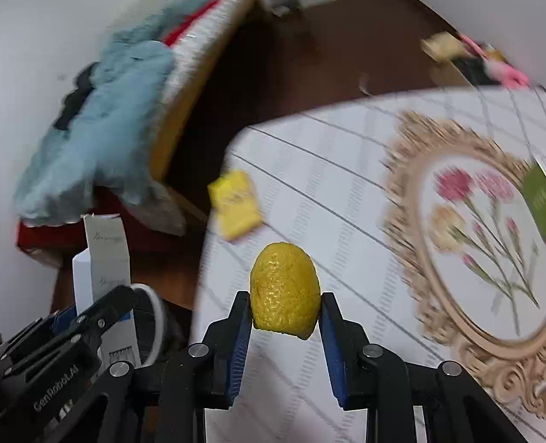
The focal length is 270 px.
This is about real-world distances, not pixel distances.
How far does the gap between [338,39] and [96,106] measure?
4.406ft

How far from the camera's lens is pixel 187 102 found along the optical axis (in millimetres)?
877

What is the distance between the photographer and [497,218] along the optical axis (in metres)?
0.207

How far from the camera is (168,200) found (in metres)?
0.734

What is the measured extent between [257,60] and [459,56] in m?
1.269

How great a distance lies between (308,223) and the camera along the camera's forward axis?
309 mm

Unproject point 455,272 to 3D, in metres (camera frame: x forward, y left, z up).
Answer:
(0.210, -0.174, -0.047)

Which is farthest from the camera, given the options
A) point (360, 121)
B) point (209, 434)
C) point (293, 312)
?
point (360, 121)

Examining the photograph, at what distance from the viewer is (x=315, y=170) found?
0.339 m

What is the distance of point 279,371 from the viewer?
24.4 centimetres

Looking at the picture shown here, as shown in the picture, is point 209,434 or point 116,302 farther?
point 209,434

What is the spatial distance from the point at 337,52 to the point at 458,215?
4.412 ft

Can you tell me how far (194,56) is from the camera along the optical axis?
84.8 centimetres

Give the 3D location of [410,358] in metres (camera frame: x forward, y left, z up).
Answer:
(0.195, -0.123, -0.123)

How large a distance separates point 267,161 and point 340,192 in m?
0.129

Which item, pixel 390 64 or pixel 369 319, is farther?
pixel 390 64

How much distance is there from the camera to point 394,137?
30.8 cm

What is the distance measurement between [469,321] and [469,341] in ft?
0.061

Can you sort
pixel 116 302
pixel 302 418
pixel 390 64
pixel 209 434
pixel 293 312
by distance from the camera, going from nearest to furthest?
pixel 293 312 < pixel 116 302 < pixel 302 418 < pixel 209 434 < pixel 390 64

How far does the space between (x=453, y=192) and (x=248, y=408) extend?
12.76 inches

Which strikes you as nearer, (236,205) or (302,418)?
(302,418)

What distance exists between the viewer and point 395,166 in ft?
0.952

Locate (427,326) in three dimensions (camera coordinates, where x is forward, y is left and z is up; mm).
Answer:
(201, -141, -95)
